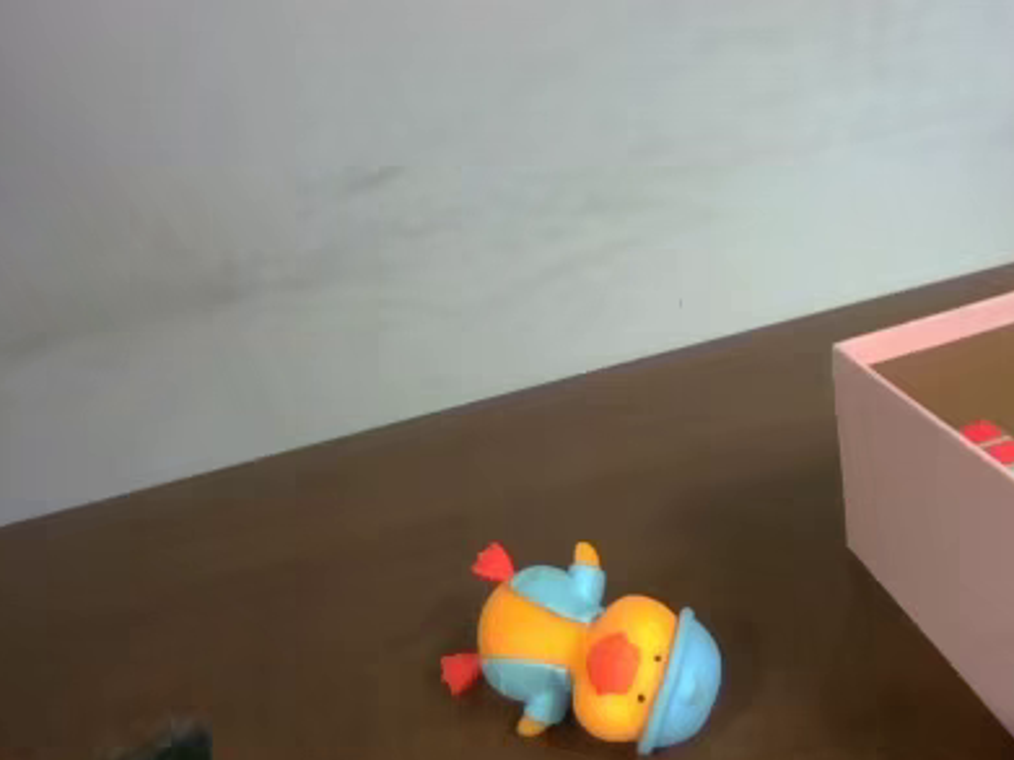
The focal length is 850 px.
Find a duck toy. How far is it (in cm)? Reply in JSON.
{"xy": [613, 662], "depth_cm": 29.1}
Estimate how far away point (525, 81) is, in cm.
53.1
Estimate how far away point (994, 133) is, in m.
0.603
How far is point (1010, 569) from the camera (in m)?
0.256
